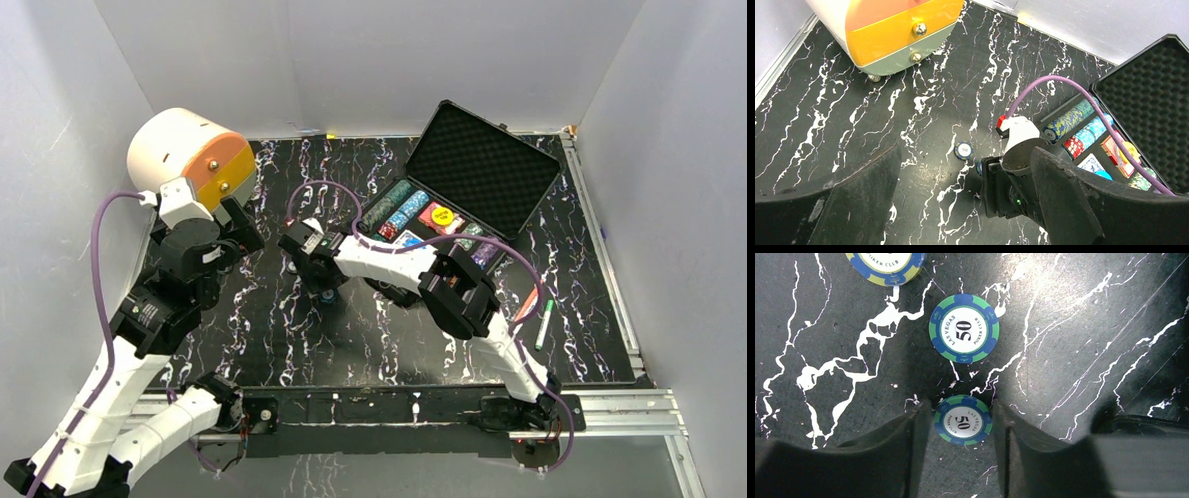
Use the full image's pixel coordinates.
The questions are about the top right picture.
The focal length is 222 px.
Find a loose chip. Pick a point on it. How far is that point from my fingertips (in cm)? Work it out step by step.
Where the fingertips would meet: pixel (964, 150), depth ≈ 14.9 cm
Loose chip: pixel (963, 150), depth ≈ 45.3 cm
Forward = object depth − fingertip depth = 45.3 − 14.9 = 30.4 cm
Right of the fingertips ≈ -0.7 cm
Down from the fingertips ≈ 3.5 cm
Straight-line distance = √(forward² + right² + down²) = √(30.4² + (-0.7)² + 3.5²) = 30.6 cm
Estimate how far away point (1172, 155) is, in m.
0.524
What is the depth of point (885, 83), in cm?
46.0
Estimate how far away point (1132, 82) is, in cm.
53.4
